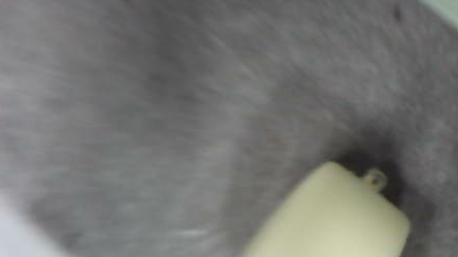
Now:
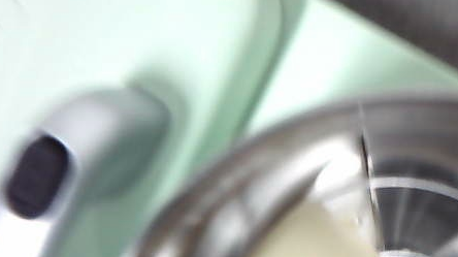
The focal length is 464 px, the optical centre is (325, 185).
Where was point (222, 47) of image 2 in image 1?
out of view
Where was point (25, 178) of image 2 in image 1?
out of view
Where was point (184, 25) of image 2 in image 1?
out of view
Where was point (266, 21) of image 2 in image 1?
out of view
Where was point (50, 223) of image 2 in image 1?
out of view
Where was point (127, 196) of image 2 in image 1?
out of view
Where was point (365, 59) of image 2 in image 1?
out of view
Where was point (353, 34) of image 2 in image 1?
out of view
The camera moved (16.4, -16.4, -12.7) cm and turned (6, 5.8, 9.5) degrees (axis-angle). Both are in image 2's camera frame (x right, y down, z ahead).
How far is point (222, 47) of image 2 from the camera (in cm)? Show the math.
Same point in image 1: out of view, so can't triangulate
Depth ≈ 15.5 cm
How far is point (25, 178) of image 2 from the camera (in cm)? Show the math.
Same point in image 1: out of view, so can't triangulate
Depth ≈ 12.3 cm
